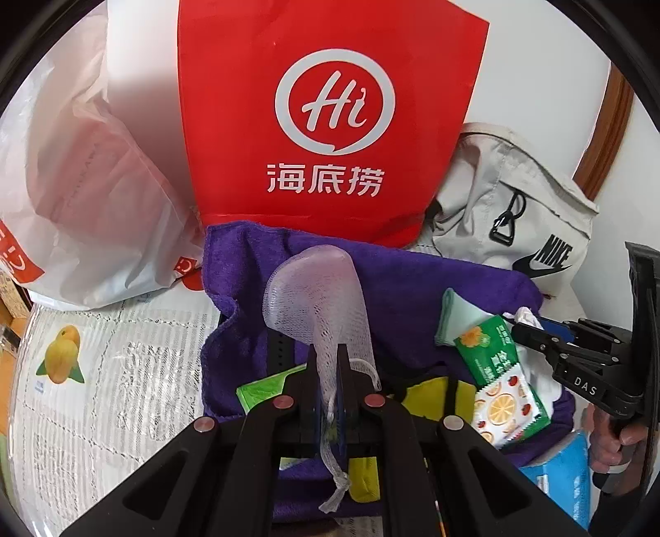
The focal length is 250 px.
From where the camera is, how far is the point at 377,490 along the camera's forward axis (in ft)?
0.337

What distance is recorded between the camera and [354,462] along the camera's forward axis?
0.345 ft

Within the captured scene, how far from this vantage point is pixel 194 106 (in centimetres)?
12.6

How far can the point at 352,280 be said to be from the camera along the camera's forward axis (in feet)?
0.545

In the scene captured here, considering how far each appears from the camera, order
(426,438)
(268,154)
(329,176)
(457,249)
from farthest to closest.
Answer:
1. (457,249)
2. (329,176)
3. (268,154)
4. (426,438)

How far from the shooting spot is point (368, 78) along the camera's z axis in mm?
127

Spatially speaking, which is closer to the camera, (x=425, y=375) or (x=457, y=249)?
(x=425, y=375)

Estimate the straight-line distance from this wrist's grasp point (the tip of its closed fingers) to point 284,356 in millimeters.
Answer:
65

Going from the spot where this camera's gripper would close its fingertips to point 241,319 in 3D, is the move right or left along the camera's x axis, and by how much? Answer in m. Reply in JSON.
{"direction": "left", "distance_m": 0.059}

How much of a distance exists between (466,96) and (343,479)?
0.267 metres

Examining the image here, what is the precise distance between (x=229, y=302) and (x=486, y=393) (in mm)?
214

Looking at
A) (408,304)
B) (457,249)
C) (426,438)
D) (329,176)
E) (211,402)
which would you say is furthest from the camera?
(457,249)

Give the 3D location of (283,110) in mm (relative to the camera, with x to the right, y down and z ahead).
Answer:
(-29, -121, 142)

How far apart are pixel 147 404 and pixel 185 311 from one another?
0.294 feet

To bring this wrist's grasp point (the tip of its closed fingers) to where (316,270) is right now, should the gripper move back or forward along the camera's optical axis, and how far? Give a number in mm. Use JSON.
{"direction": "forward", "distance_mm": 34}

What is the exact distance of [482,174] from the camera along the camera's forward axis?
20.9 centimetres

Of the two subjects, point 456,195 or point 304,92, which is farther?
point 456,195

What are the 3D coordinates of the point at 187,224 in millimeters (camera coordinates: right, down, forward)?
(-137, -62, 219)

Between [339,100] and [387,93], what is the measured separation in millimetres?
36

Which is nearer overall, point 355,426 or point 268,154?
point 355,426

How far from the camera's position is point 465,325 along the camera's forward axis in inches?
8.30

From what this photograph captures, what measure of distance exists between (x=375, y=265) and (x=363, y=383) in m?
0.151

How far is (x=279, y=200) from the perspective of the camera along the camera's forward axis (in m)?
0.202

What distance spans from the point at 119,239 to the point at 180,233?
7.0 centimetres

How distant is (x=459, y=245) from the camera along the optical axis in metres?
0.261

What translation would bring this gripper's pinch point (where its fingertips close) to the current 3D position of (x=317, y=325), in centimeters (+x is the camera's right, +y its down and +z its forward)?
(-0.4, -1.4, 0.7)

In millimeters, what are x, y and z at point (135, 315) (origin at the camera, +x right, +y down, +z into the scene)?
(-177, 26, 186)
